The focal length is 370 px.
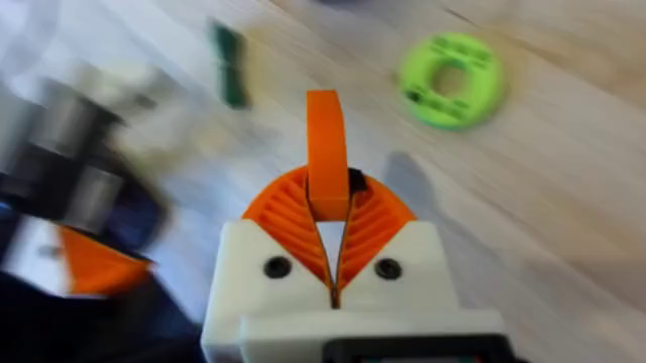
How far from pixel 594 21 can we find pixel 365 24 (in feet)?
0.734

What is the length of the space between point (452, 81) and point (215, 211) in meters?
0.307

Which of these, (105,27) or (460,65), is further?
(105,27)

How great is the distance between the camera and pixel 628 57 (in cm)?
33.6

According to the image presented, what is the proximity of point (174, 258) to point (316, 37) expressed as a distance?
1.060 feet

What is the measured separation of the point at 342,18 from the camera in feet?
1.432

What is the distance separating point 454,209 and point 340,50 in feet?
0.724

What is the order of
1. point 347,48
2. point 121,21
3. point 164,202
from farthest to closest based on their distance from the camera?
point 121,21, point 164,202, point 347,48

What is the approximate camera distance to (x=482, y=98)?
349 millimetres

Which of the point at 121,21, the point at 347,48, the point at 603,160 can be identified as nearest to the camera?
the point at 603,160

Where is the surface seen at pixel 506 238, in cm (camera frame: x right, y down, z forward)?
(16.3, 5.7, 33.7)

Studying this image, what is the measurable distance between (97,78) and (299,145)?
0.359 metres

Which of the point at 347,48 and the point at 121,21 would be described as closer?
the point at 347,48

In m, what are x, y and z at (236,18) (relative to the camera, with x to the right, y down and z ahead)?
(-0.119, -0.209, 0.487)

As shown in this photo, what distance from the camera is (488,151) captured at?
358 millimetres

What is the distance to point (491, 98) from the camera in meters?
0.348

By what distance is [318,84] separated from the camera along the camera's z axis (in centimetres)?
43.3

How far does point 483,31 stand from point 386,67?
105mm

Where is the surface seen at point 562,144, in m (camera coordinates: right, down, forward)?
(0.216, -0.029, 0.338)

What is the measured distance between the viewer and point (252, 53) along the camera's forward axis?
18.53 inches

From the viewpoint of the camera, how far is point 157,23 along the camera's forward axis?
532 millimetres

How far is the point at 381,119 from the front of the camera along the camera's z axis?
401 millimetres
